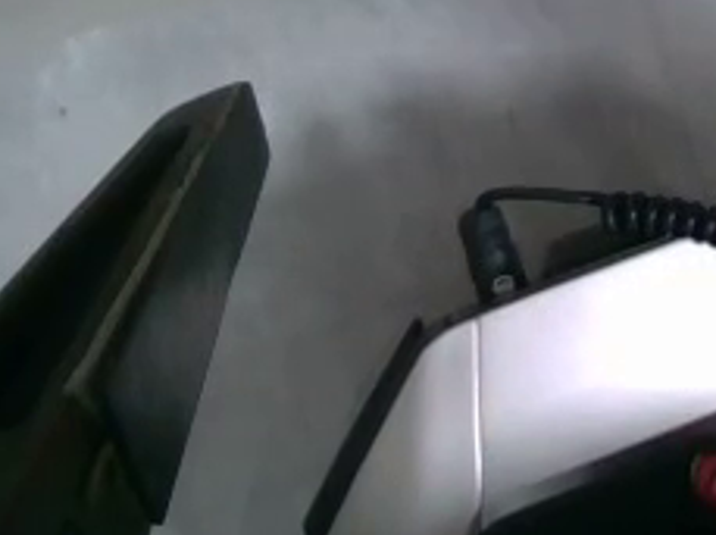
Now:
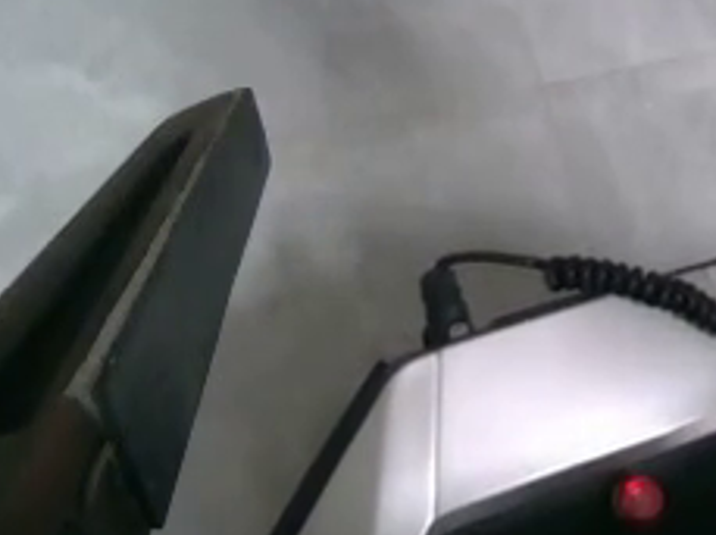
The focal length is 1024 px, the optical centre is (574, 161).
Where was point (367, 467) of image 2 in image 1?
[404, 446]
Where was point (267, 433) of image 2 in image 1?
[335, 350]
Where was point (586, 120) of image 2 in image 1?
out of view
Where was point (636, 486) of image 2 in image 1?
out of view
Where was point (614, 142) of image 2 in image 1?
out of view
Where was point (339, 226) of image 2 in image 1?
[396, 120]
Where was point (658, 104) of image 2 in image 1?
out of view
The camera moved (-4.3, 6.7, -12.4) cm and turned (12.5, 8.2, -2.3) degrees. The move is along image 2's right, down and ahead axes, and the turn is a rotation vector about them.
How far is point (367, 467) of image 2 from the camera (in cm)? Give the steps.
Same point in image 1: (404, 446)
Lens distortion: small
With the camera's turn undone = (404, 446) rotated by (-12.5, -8.2, 2.3) degrees = (207, 712)
Shift in y = 712 - 467 = 245 px
Pixels from centre = 712 - 161 = 551 px
Depth = (focal length * move down - pixels from centre * move ahead) / shift = (1024 * 6.7 - 551 * (-12.4)) / 245 = (6860.8 - (-6832.4)) / 245 = 13693.2 / 245 = 55.9 cm
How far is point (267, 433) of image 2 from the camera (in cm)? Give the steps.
Same point in image 1: (335, 350)
Lens distortion: small
With the camera's turn undone = (335, 350) rotated by (-12.5, -8.2, 2.3) degrees = (137, 596)
Shift in y = 596 - 433 = 163 px
Pixels from centre = 596 - 161 = 435 px
Depth = (focal length * move down - pixels from centre * move ahead) / shift = (1024 * 6.7 - 435 * (-12.4)) / 163 = (6860.8 - (-5394)) / 163 = 12254.8 / 163 = 75.2 cm
